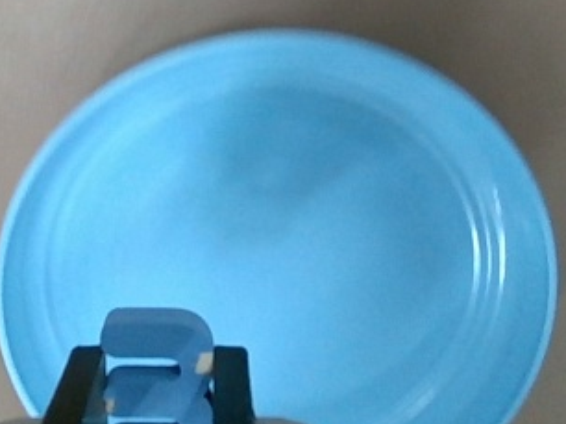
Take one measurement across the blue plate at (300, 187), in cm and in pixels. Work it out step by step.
Actual span ≈ 18.8 cm
Edges: (14, 194), (556, 287)
Apparent span = √((556 − 14)² + (287 − 194)²) = 550 px
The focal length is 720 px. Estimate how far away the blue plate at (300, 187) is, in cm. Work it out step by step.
Depth = focal length × actual span ÷ apparent span = 720 × 18.8 ÷ 550 = 24.6 cm
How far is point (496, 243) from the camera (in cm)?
25.4
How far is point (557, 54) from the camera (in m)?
0.255
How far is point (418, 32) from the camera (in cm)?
25.4
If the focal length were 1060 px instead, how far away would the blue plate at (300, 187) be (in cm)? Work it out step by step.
Depth = focal length × actual span ÷ apparent span = 1060 × 18.8 ÷ 550 = 36.2 cm
